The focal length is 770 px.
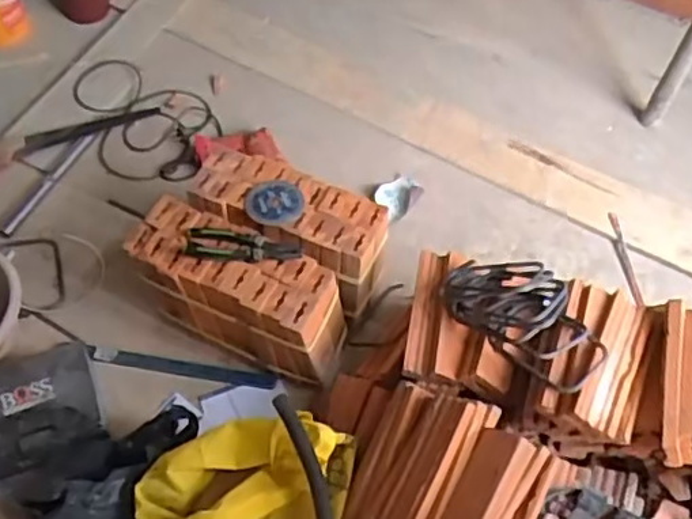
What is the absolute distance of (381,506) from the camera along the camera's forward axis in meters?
1.062

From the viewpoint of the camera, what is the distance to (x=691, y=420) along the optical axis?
1.003 metres

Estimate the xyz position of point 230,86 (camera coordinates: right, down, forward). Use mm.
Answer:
(-261, -391, 1745)

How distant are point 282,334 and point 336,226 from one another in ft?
0.684

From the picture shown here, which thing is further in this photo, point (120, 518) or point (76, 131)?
point (76, 131)

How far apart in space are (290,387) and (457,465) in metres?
0.417

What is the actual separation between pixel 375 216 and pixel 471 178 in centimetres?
41.1

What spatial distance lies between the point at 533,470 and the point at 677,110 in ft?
3.502

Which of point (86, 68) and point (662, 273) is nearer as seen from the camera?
point (662, 273)

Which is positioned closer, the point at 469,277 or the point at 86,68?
the point at 469,277

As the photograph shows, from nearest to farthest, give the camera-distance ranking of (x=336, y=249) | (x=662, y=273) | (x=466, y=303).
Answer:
(x=466, y=303) < (x=336, y=249) < (x=662, y=273)

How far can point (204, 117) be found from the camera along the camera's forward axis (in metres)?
1.732

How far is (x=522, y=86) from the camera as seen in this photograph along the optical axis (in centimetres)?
179.4

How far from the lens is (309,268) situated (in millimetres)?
1261

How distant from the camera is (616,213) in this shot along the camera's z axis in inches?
62.92

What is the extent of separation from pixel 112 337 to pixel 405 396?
59.0 cm

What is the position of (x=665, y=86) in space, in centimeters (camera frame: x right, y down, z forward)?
(71.7, -38.9, 171.4)

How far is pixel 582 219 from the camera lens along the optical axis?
1.591m

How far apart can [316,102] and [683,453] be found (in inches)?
42.58

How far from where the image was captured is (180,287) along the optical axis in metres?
1.258

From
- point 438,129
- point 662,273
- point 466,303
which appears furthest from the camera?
point 438,129

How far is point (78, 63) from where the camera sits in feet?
5.766

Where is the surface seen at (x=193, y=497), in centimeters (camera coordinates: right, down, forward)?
(-23.2, 36.3, 117.8)
